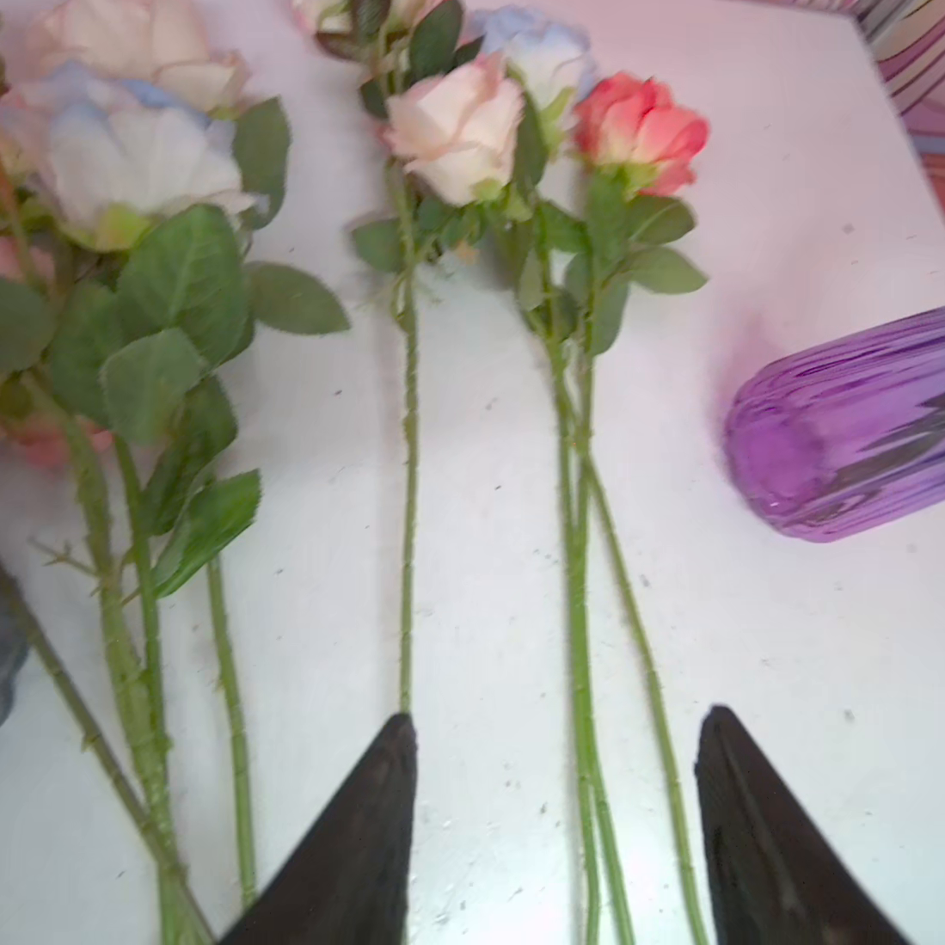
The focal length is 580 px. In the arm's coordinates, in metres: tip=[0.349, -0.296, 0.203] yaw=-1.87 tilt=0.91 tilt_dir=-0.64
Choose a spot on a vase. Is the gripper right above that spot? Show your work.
Vase: at (895, 416)
Going straight down, the gripper lands at: (380, 700)
Gap right in the image ≈ 0.206 m
Gap up in the image ≈ 0.112 m
Image right, in the arm's axes = (cos(yaw), sin(yaw)) = (cos(-1.87), sin(-1.87)) = (-0.295, -0.956)
Image up, in the arm's axes = (-sin(yaw), cos(yaw)) = (0.956, -0.295)
Move = gap right * image right + gap up * image up = 0.206 * (-0.295, -0.956) + 0.112 * (0.956, -0.295) = (0.046, -0.230) m
New position = tip + move = (0.349, -0.296) + (0.046, -0.230) = (0.395, -0.526) m
Length of the move = sqrt(0.046^2 + (-0.230)^2) = 0.235 m
Lined up (within 0.02 m)? 0.235 >= 0.02, so no
